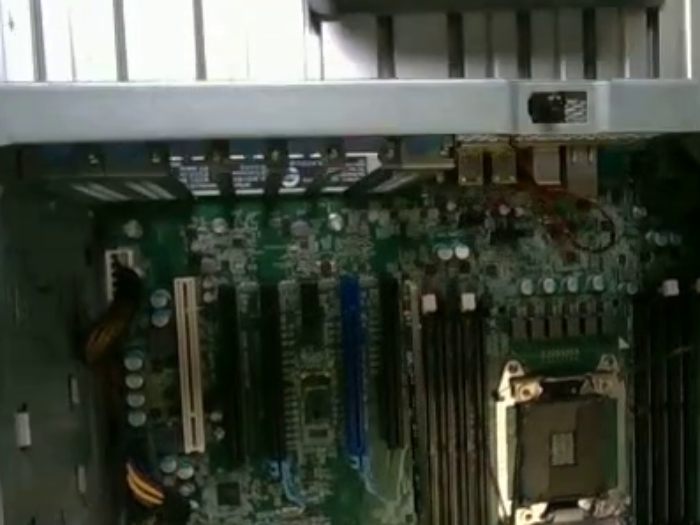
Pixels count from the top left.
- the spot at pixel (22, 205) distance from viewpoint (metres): 0.24
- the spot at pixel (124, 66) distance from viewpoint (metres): 0.36
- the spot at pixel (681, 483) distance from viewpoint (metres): 0.39
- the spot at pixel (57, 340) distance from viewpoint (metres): 0.27
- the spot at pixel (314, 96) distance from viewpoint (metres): 0.21
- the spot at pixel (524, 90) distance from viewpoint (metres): 0.22
